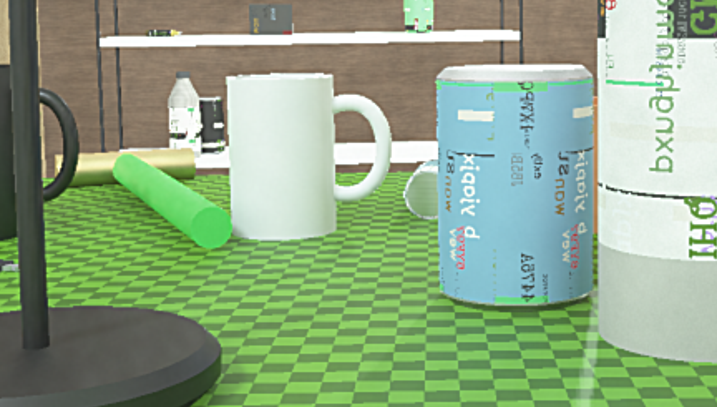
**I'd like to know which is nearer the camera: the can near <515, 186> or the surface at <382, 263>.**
can near <515, 186>

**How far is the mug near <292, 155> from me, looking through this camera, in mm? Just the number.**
736

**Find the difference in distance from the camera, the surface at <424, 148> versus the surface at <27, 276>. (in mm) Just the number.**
2194

